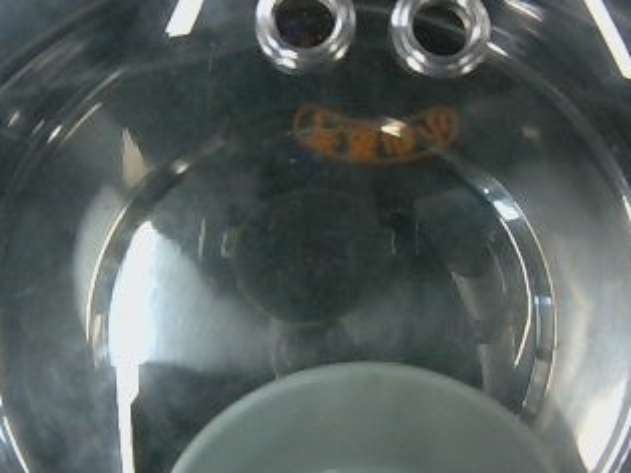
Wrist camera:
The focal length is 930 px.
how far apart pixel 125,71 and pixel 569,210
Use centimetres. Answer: About 11.8 centimetres.
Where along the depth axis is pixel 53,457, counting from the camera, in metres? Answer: That's 0.247 metres.
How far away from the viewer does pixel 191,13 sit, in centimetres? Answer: About 19.8 centimetres from the camera.
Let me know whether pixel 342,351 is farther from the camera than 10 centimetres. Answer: yes
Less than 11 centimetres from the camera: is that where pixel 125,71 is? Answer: no
